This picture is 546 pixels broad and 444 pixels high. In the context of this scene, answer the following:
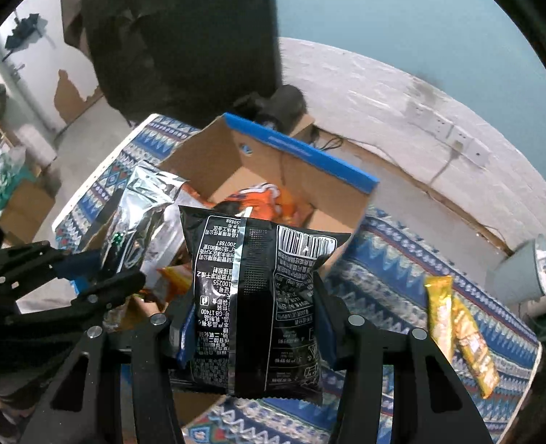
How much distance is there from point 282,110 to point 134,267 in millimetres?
741

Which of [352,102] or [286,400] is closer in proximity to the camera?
[286,400]

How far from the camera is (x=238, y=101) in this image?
2.282 ft

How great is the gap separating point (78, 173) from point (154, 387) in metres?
1.585

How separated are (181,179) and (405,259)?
292 mm

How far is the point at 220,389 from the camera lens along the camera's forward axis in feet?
0.251

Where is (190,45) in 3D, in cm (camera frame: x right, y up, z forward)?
(-20.1, 45.5, 41.3)

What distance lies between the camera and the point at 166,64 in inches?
15.89

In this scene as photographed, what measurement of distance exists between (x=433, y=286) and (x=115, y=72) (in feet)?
2.785

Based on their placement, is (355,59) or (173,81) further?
(355,59)

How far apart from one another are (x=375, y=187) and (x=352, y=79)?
2.100 feet

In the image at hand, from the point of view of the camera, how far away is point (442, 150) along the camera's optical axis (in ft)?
1.936

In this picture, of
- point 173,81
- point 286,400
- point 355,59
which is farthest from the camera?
point 355,59

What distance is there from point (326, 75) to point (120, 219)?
0.808 meters

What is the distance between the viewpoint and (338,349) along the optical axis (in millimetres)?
65

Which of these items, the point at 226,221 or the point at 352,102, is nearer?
the point at 226,221

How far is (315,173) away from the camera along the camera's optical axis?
10.35 inches

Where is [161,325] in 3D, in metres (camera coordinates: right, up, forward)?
(-0.040, -0.038, 0.068)

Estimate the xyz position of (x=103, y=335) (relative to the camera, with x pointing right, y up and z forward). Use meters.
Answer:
(-0.062, -0.042, 0.057)

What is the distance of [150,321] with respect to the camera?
69mm

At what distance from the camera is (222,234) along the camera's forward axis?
0.097m

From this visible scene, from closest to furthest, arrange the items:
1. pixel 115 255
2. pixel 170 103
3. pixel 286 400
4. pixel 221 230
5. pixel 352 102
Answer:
pixel 221 230
pixel 115 255
pixel 286 400
pixel 170 103
pixel 352 102

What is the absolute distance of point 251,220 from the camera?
0.101 metres
